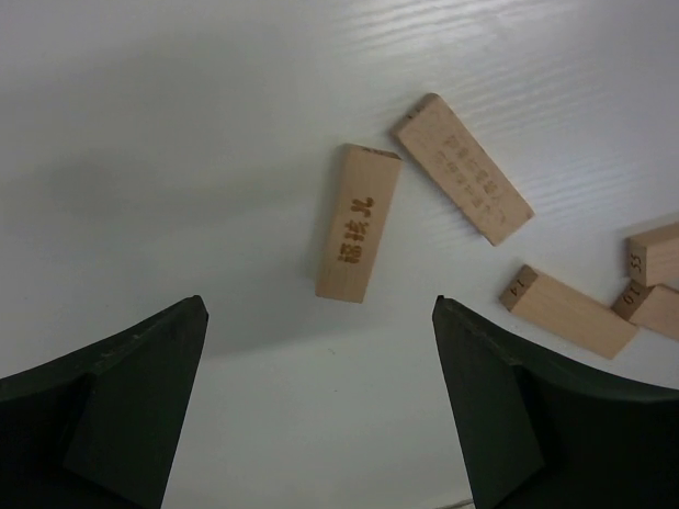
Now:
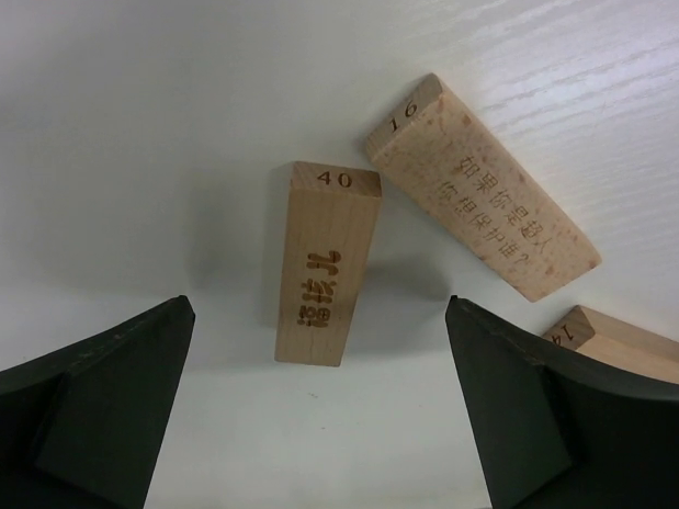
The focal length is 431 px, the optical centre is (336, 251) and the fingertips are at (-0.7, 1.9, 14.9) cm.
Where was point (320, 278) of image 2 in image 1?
[358, 219]
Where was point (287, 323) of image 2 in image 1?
[330, 259]
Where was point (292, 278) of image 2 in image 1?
[339, 219]
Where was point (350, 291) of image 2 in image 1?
[377, 231]
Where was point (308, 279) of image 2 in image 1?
[350, 220]
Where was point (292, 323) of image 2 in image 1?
[333, 259]
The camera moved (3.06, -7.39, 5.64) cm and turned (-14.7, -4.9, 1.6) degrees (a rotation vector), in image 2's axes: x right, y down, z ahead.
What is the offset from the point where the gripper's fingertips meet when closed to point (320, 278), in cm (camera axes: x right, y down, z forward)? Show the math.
Match in image 1: (358, 219)
Lens distortion: small
Corrected for the turn = (358, 219) rotated by (14.7, 4.9, -1.6) degrees = (395, 101)
Shift in y = 101 - 278 = -177 px
Pixels from centre = 101 - 251 = -150 px
Depth = (focal length · move down - pixels from centre · move ahead) / shift = (431 · (-7.39) - (-150) · 5.64) / (-177) = (-3185.09 - (-846)) / (-177) = -2339.09 / (-177) = 13.2 cm
Right of the camera = (x - centre x) · depth / focal length = (320 - 336) · 13.2 / 431 = -0.5 cm
Down from the camera = (y - centre y) · depth / focal length = (278 - 251) · 13.2 / 431 = 0.8 cm
Offset = (right, down, depth) - fingertips = (-0.5, 0.8, 13.2) - (-0.7, 1.9, 14.9) = (0.2, -1.1, -1.7) cm
Between the fingers? no
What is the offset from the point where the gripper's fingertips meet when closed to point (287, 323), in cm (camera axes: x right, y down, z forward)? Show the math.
Match in image 1: (330, 259)
Lens distortion: small
Corrected for the turn = (330, 259) rotated by (14.7, 4.9, -1.6) degrees = (366, 146)
Shift in y = 146 - 323 = -177 px
Pixels from centre = 146 - 251 = -105 px
Depth = (focal length · move down - pixels from centre · move ahead) / shift = (431 · (-7.39) - (-105) · 5.64) / (-177) = (-3185.09 - (-592.2)) / (-177) = -2592.89 / (-177) = 14.6 cm
Right of the camera = (x - centre x) · depth / focal length = (287 - 336) · 14.6 / 431 = -1.7 cm
Down from the camera = (y - centre y) · depth / focal length = (323 - 251) · 14.6 / 431 = 2.4 cm
Offset = (right, down, depth) - fingertips = (-1.7, 2.4, 14.6) - (-0.7, 1.9, 14.9) = (-1.0, 0.5, -0.3) cm
Between the fingers? yes
